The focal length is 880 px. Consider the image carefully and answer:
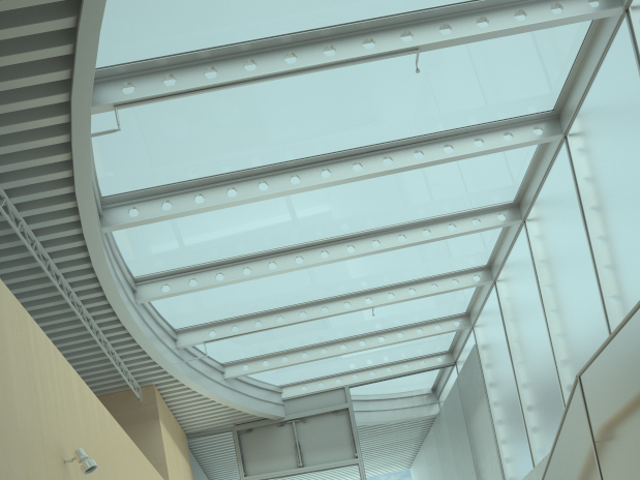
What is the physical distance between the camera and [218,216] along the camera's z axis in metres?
9.50

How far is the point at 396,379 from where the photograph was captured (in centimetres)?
1520

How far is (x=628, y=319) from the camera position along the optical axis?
396cm

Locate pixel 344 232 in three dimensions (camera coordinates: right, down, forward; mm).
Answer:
(279, -72, 10457)

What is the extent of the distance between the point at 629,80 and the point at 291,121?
2.79 m

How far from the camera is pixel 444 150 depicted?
911 centimetres

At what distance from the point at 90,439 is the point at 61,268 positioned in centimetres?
190

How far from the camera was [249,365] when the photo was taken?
13493 mm

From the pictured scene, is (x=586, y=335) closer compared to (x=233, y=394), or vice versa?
(x=586, y=335)

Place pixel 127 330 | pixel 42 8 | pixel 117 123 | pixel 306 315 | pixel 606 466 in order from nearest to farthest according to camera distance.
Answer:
pixel 606 466, pixel 42 8, pixel 117 123, pixel 127 330, pixel 306 315

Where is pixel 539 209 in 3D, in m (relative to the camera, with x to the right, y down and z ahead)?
(2.40, -0.33, 10.15)

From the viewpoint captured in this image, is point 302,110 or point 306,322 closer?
point 302,110

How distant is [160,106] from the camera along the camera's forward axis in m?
7.75

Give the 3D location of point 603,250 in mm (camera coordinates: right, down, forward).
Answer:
(2594, 68, 8356)

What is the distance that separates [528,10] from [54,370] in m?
4.52

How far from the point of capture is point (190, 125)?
807 cm

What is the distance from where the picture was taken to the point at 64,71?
6.36 meters

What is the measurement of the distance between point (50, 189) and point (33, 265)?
122 cm

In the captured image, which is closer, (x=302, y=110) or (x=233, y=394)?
(x=302, y=110)

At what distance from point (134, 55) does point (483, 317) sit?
7.29 m

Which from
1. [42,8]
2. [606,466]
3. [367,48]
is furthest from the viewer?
[367,48]

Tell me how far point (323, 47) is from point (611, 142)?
2575 mm

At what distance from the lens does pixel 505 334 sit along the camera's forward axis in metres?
11.9
